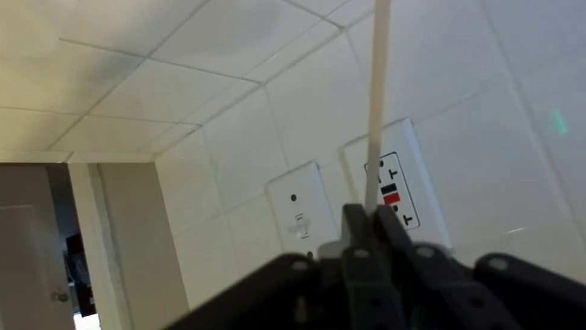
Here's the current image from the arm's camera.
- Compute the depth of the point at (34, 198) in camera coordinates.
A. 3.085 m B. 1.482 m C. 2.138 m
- A
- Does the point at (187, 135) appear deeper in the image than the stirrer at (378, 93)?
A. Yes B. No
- A
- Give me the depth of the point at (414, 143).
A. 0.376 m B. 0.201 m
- A
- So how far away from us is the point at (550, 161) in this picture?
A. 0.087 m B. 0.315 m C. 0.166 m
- B
